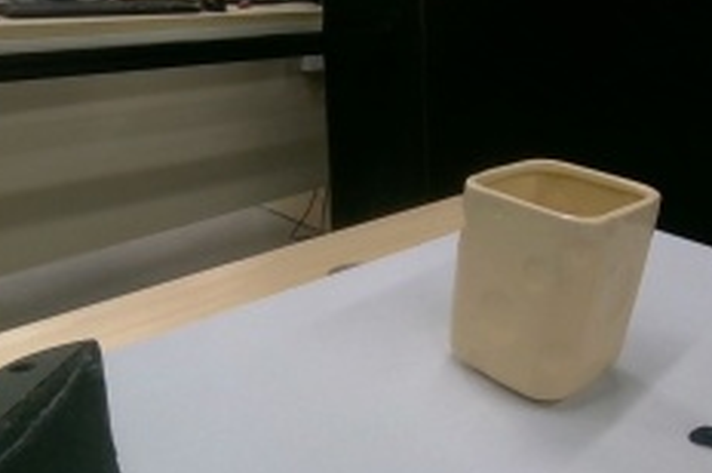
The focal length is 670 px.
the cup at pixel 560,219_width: 0.097m
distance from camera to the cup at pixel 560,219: 0.308m
